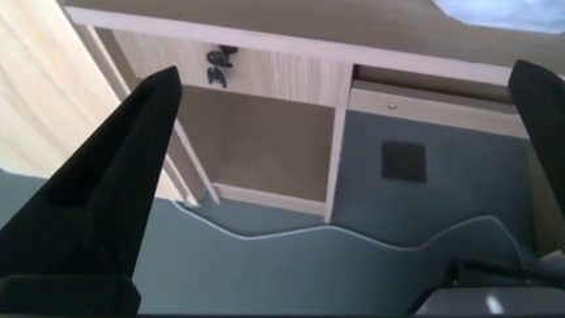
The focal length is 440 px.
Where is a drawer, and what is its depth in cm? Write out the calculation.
Pixel: (272, 75)
Edges: (124, 53), (345, 85)
Size in pixels = √((345 − 124)² + (85 − 53)²) = 223 px
Physical size ≈ 28.4 cm
Depth = focal length × physical size / size in pixels = 440 × 28.4 / 223 = 56.0 cm
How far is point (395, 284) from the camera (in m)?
0.98
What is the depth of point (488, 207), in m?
1.09
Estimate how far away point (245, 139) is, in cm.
104.1
